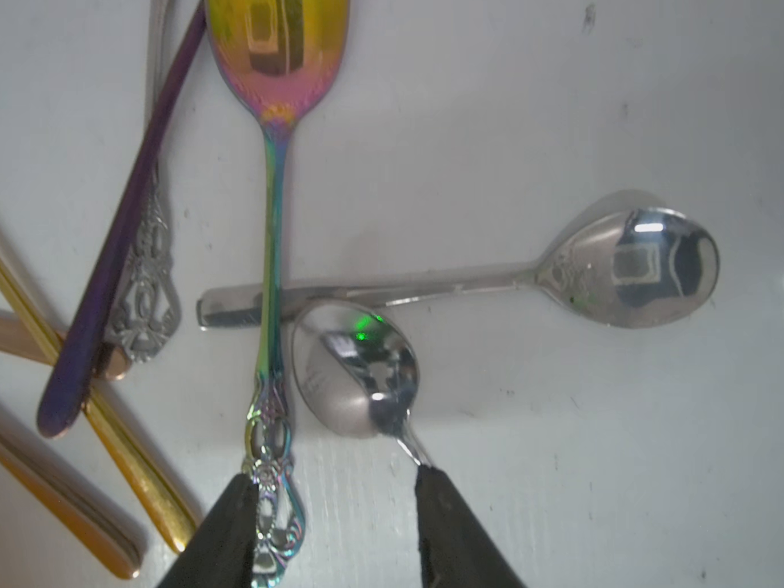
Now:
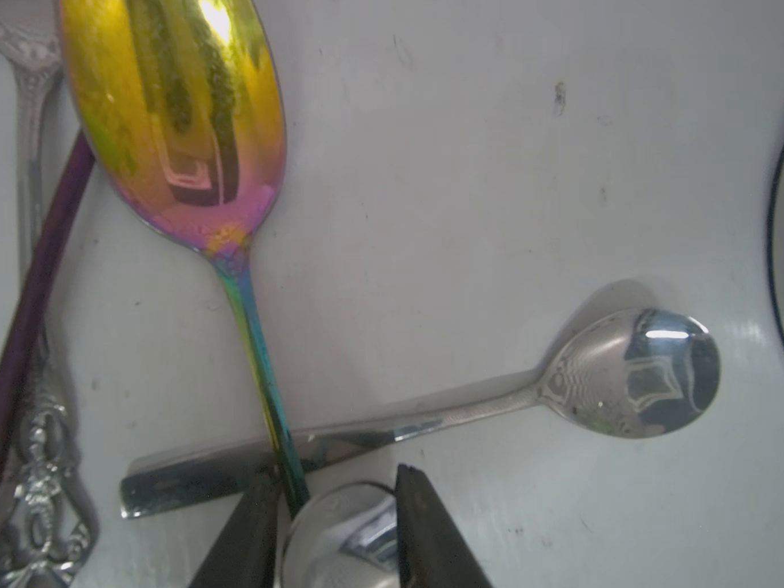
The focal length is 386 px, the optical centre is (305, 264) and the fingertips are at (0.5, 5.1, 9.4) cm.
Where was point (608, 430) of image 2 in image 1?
[601, 317]
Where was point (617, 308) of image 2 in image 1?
[619, 210]
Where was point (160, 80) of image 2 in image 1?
out of view
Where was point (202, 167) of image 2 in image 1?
[274, 33]
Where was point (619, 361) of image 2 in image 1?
[611, 247]
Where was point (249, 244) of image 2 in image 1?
[297, 121]
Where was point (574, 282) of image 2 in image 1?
[582, 185]
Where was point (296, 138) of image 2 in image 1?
[348, 40]
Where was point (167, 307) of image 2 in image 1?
[239, 164]
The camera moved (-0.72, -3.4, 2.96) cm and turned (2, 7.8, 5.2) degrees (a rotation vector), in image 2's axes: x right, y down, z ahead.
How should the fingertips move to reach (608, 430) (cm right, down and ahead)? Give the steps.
Same point in image 1: (601, 317)
Lens distortion: small
Without the rotation = (601, 317) rotated by (-2, -7.8, -5.2) degrees = (530, 303)
Shift in y = 303 - 430 = -127 px
Pixels from centre = 303 - 264 = 39 px
Depth = (focal length * move down - pixels from centre * move ahead) / shift = (386 * (-3.4) - 39 * 2.96) / (-127) = (-1312.4 - 115.44) / (-127) = -1427.84 / (-127) = 11.2 cm
Right of the camera ≈ 8.8 cm
Down from the camera ≈ 4.5 cm
From the fingertips = (right, down, depth) - fingertips = (8.8, 4.5, 11.2) - (0.5, 5.1, 9.4) = (8.3, -0.6, 1.8) cm
Between the fingers? no
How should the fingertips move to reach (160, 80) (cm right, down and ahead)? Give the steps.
Same point in image 1: out of view, so can't triangulate
Depth by eye ≈ 7.8 cm
Right of the camera ≈ -2.9 cm
Down from the camera ≈ -3.5 cm
From the fingertips = (right, down, depth) - fingertips = (-2.9, -3.5, 7.8) - (0.5, 5.1, 9.4) = (-3.4, -8.6, -1.6) cm
Between the fingers? no
